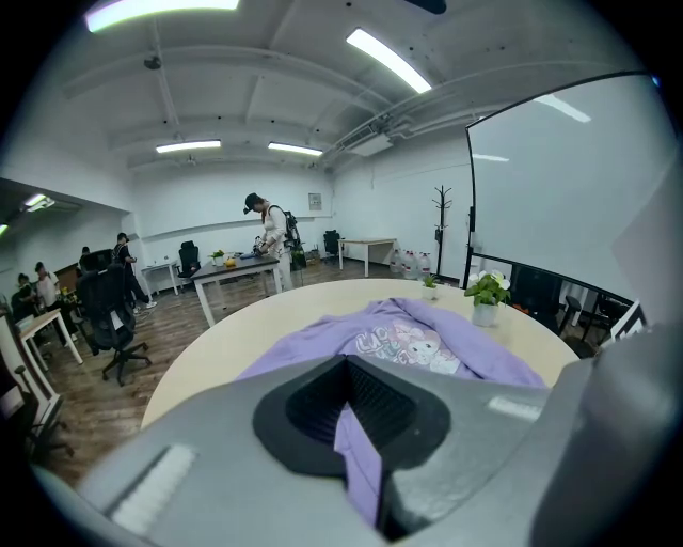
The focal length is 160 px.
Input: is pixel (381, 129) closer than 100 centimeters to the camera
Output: Nope.
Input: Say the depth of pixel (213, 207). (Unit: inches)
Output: 125.4 inches.
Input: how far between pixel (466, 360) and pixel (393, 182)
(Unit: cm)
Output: 388.5 centimeters.
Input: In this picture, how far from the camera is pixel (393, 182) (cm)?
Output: 324.7 centimeters.
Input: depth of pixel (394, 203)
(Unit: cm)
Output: 338.4 centimeters.
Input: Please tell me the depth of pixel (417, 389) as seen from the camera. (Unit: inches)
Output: 2.7 inches.
